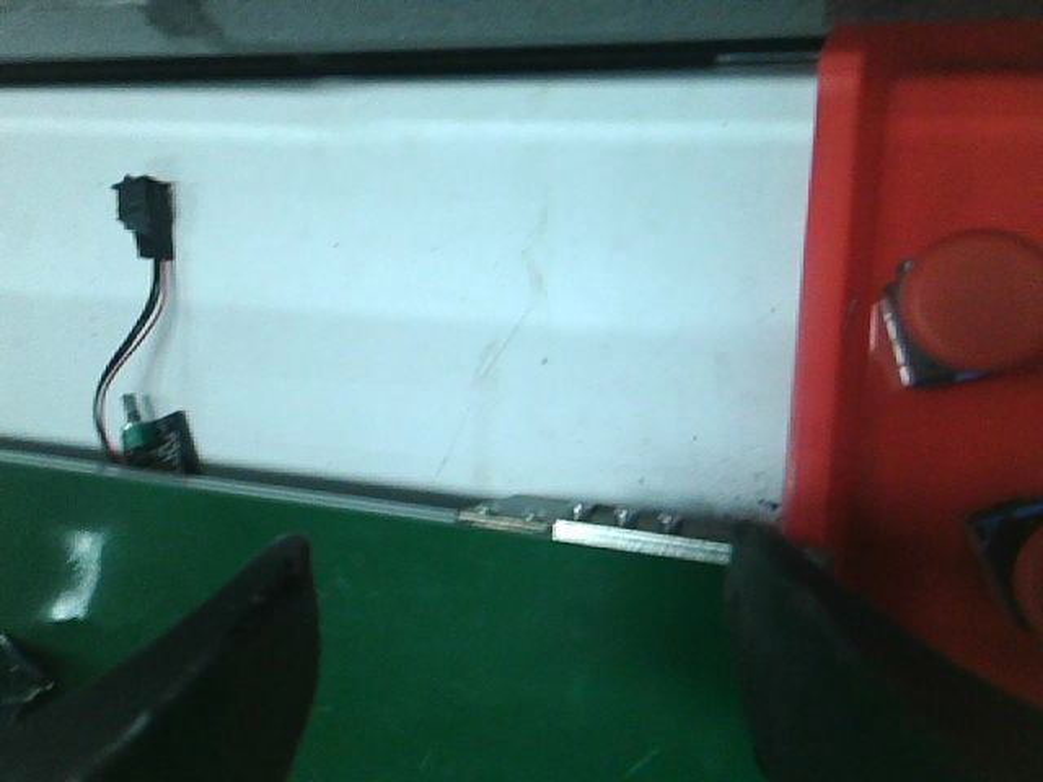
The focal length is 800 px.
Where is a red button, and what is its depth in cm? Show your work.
Pixel: (972, 289)
Edges: (970, 232), (970, 370)
Apparent size = 370 - 232 = 138 px
Physical size ≈ 3.6 cm
Distance = focal length × physical size / apparent size = 800 × 3.6 / 138 = 20.9 cm
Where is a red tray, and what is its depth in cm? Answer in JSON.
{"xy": [929, 137], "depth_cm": 28.5}
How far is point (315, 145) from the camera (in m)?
0.363
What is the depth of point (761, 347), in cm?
29.7
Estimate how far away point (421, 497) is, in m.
0.332
